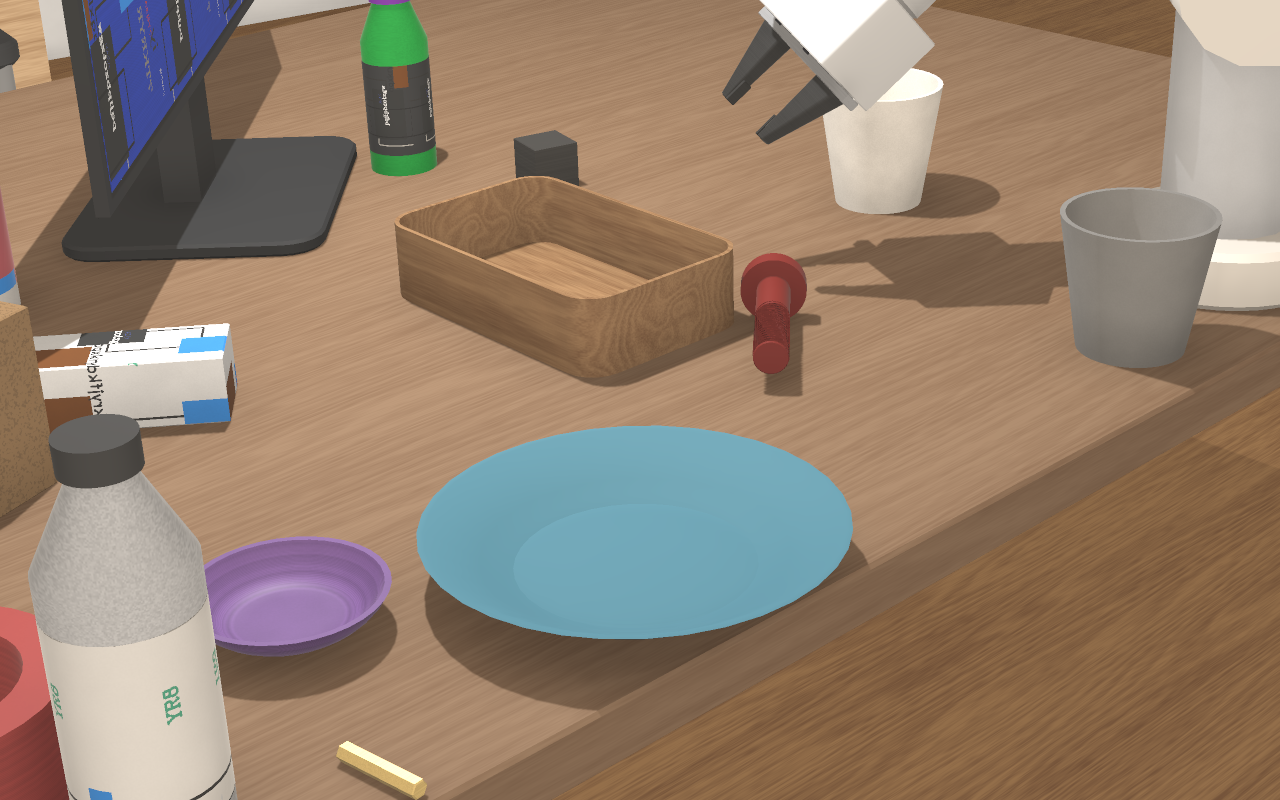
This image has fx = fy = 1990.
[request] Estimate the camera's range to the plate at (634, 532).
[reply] 921mm
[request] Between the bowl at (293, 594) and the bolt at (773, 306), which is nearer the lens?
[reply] The bowl
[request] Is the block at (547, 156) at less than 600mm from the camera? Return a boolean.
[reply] False
